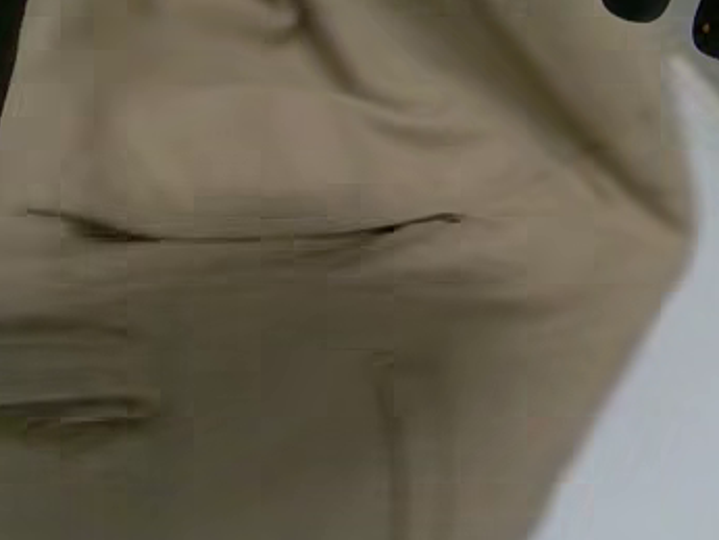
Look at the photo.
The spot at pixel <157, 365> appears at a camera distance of 212 millimetres.
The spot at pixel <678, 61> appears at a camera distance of 739 millimetres.
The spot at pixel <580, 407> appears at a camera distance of 288 millimetres.
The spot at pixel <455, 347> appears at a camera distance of 273 millimetres.
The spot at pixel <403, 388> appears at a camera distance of 247 millimetres.
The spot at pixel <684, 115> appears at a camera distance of 608 millimetres.
